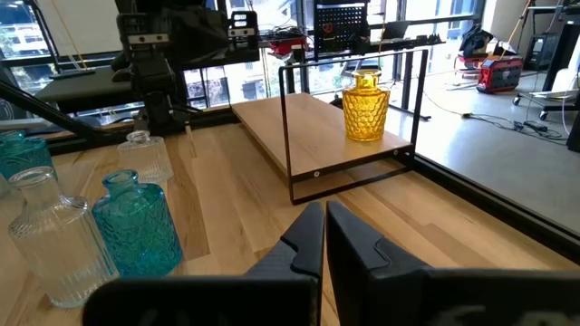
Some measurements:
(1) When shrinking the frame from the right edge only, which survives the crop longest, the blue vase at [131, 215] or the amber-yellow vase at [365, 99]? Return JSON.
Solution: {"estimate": "the blue vase"}
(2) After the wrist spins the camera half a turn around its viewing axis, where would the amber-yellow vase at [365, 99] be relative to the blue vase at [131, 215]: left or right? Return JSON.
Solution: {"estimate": "left"}
